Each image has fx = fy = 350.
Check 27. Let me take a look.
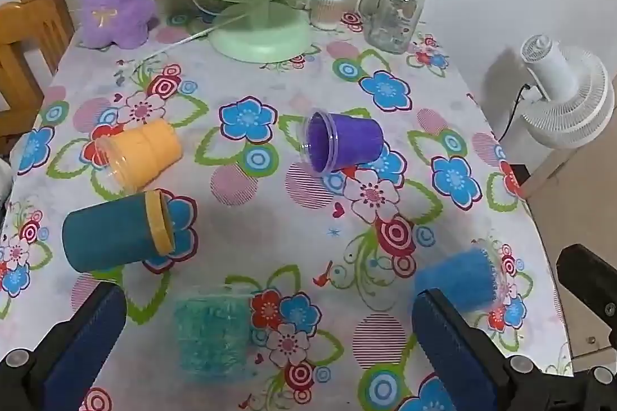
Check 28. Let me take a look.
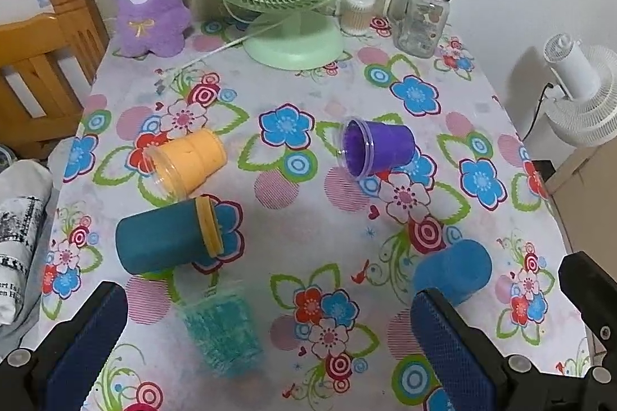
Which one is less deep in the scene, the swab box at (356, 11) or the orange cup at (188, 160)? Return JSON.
{"estimate": "orange cup"}
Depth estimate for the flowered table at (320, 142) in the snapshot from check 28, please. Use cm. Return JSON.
{"estimate_cm": 46}
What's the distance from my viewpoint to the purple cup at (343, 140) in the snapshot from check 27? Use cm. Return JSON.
{"estimate_cm": 36}
